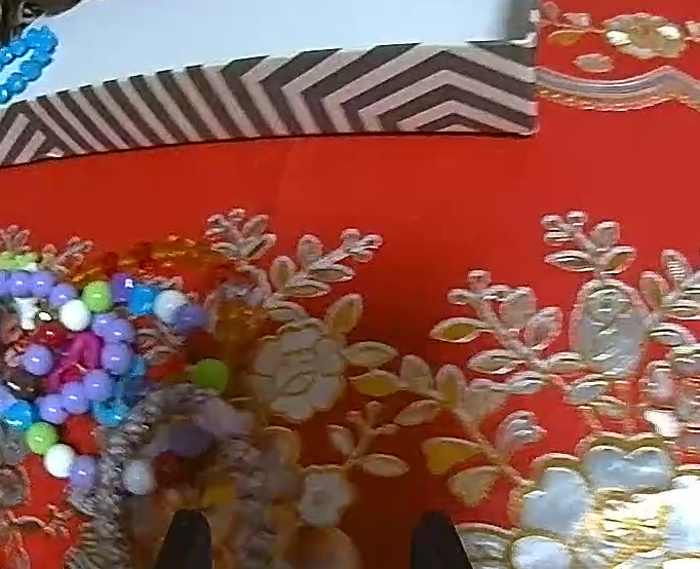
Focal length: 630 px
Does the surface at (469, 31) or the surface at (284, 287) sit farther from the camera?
The surface at (469, 31).
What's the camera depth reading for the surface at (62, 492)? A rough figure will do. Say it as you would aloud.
Sixteen centimetres.
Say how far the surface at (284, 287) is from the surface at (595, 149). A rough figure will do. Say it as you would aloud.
Ten centimetres.
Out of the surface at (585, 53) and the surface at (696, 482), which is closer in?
The surface at (696, 482).
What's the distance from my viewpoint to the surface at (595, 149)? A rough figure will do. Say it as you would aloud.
Eighteen centimetres.
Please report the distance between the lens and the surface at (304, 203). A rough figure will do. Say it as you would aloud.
Nineteen centimetres.
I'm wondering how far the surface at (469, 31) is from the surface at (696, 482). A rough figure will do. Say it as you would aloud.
Seventeen centimetres.
